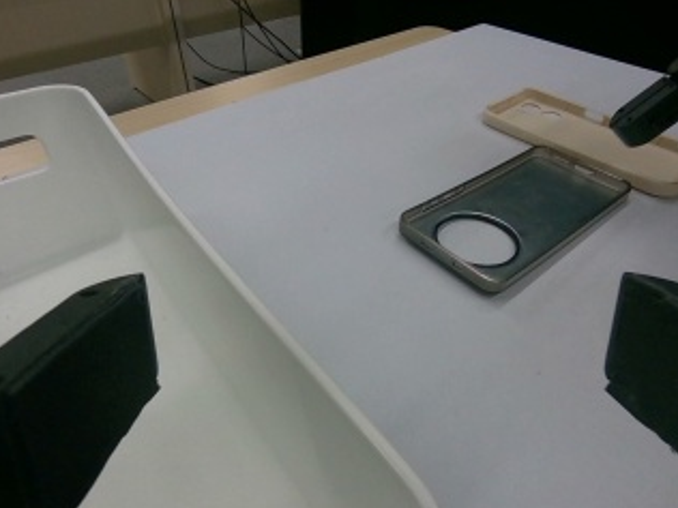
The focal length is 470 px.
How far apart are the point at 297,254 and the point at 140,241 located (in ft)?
0.297

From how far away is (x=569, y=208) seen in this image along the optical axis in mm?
323

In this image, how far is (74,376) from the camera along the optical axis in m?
0.067

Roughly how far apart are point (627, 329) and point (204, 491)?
0.167 metres

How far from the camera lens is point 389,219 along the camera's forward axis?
0.316m

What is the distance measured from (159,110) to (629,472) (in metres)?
0.488

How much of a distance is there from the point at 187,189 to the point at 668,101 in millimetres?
322

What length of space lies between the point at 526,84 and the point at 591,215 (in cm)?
22.4

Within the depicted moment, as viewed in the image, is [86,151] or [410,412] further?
[86,151]

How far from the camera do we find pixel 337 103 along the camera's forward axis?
449 millimetres

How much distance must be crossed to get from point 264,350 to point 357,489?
0.153ft

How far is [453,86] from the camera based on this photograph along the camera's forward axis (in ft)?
1.564

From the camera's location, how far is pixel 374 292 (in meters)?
0.265

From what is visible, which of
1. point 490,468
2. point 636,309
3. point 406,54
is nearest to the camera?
point 636,309

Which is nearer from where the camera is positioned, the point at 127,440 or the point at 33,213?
the point at 127,440

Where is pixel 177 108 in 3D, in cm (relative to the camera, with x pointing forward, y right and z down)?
(48.6, -16.9, -15.2)

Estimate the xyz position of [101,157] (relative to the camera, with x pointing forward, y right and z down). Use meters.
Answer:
(0.248, -0.126, -0.051)

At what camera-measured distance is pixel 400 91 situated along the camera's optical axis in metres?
0.472

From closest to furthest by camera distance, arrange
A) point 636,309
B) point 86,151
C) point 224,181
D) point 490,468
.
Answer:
point 636,309, point 490,468, point 86,151, point 224,181

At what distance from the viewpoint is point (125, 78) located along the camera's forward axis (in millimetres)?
2141

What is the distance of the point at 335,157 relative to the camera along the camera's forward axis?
37.6cm

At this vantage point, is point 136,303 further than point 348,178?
No

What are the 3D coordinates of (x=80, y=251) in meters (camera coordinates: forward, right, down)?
(0.283, -0.157, -0.001)
